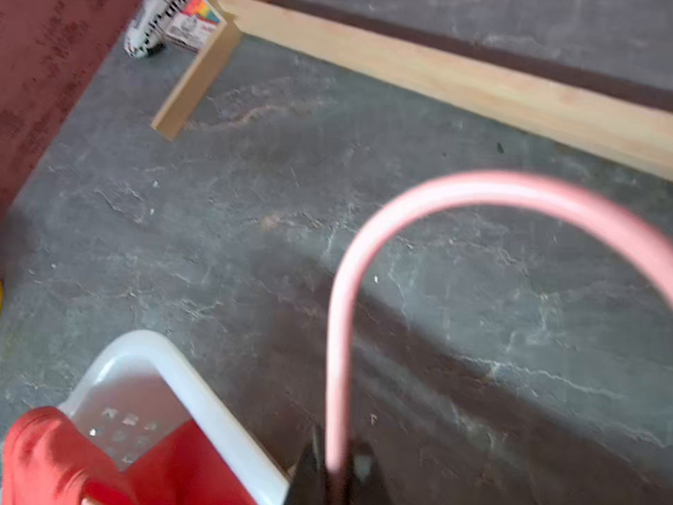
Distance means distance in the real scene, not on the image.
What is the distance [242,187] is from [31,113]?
15.68 inches

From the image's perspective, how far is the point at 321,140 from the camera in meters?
0.378

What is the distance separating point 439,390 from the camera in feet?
0.912

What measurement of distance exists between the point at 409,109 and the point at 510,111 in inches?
3.21

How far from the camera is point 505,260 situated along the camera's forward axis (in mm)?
282

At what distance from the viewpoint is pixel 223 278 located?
380mm

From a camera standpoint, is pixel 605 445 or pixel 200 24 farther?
pixel 200 24

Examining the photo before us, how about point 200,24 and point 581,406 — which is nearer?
point 581,406

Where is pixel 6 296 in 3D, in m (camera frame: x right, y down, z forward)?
(-0.363, 0.043, 0.517)

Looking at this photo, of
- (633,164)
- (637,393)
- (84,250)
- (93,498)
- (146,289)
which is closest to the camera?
(93,498)

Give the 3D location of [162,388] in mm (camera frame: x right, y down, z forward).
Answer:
(-97, 69, 266)

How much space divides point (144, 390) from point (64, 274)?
282 millimetres

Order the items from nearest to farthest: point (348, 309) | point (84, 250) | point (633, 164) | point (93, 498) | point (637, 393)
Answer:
point (348, 309) → point (93, 498) → point (637, 393) → point (633, 164) → point (84, 250)

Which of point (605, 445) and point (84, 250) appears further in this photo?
point (84, 250)

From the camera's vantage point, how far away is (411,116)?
34.5cm

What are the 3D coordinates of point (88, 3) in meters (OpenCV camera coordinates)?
(-0.334, -0.313, 0.600)

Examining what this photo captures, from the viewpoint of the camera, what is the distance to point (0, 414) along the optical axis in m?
0.454

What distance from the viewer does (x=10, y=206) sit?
0.581m

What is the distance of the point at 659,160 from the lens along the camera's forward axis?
9.57 inches

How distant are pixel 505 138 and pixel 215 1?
12.14 inches

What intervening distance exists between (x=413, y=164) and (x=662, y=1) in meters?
0.181

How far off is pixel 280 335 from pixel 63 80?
512 millimetres

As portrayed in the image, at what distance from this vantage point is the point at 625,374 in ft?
0.787
